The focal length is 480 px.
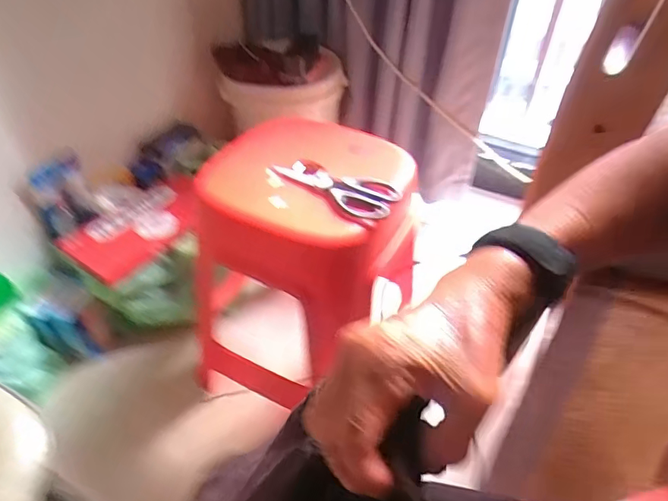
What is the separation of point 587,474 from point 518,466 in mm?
69

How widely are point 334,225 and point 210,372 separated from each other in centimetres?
43.4

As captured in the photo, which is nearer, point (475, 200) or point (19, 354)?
point (19, 354)

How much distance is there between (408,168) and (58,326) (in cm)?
71.9

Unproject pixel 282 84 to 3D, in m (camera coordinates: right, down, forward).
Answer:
(-0.126, -0.403, 1.173)

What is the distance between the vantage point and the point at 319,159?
2.622 feet

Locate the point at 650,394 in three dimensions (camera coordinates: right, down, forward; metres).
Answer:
(0.358, 0.163, 0.546)

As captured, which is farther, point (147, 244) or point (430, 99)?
point (430, 99)

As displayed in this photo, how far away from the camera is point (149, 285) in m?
0.954

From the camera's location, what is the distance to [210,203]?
26.24 inches

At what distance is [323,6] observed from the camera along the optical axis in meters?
1.213

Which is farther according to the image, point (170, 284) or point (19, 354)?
point (170, 284)

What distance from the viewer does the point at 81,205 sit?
979 millimetres

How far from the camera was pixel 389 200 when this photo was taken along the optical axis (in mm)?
646

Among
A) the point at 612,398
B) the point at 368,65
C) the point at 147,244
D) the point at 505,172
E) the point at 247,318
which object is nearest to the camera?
the point at 612,398

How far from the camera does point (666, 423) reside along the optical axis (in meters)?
0.521

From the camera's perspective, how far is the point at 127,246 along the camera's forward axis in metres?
0.921

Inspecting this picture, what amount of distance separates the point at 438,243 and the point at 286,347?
0.605 m

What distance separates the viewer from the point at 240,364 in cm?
81.2

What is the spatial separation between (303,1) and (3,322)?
3.309ft

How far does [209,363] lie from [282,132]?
1.395ft

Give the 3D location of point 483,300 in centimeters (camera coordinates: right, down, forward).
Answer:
(7.5, 2.5, 24.4)

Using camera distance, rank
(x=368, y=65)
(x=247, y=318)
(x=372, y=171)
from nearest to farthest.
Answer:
(x=372, y=171) < (x=247, y=318) < (x=368, y=65)
